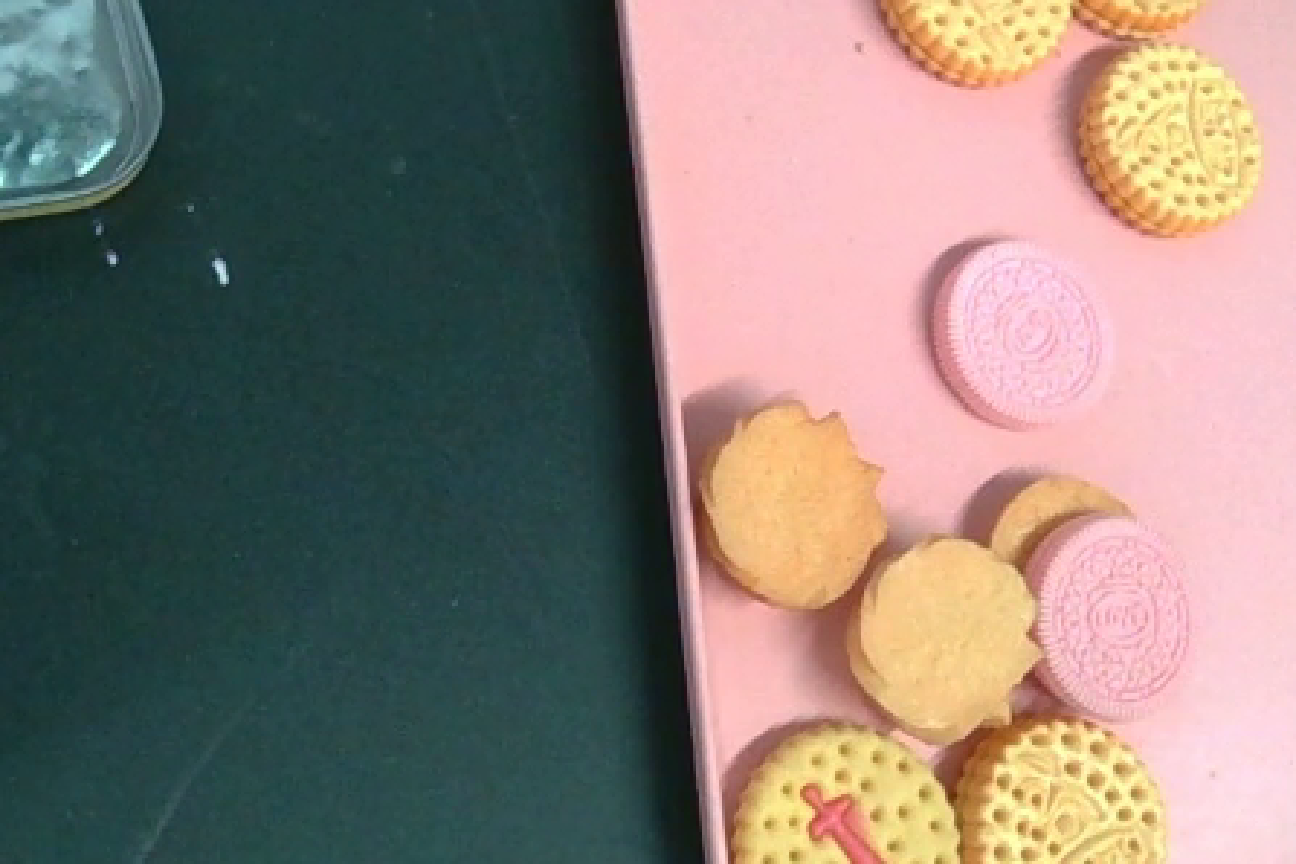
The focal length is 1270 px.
Question: If one sentence says the pink cookie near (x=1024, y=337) is not left of centre and another says the pink cookie is not right of centre, which sentence is correct, the first or the second? Answer in JSON.
Answer: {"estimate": "the first"}

Question: The pink cookie would fall on which page of a book spread, right or left, if the image is printed as-is? Answer in JSON.
Answer: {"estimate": "right"}

